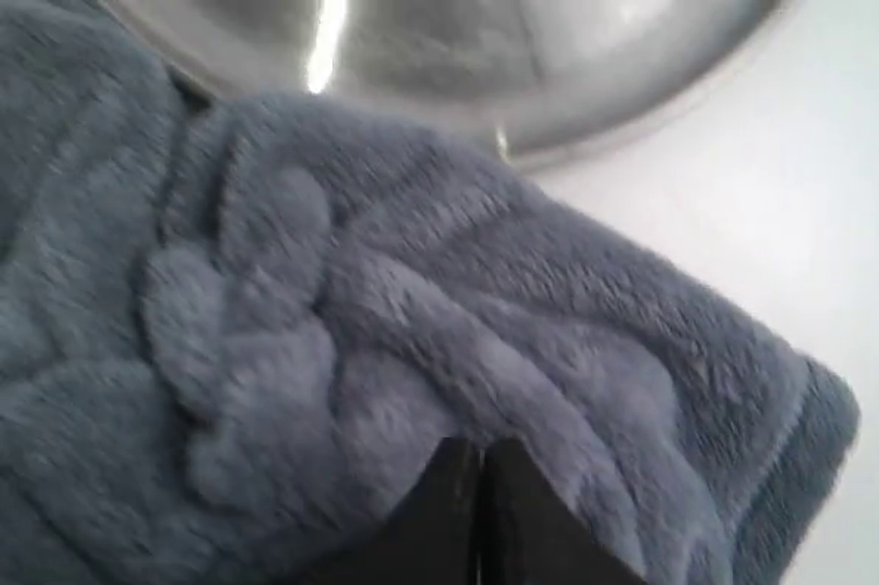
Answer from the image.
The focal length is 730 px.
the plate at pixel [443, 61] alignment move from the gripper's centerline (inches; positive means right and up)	(0, 3)
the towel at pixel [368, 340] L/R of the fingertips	left
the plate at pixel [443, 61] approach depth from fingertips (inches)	5
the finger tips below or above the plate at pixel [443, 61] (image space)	below
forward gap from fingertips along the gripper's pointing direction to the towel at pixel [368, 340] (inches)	2
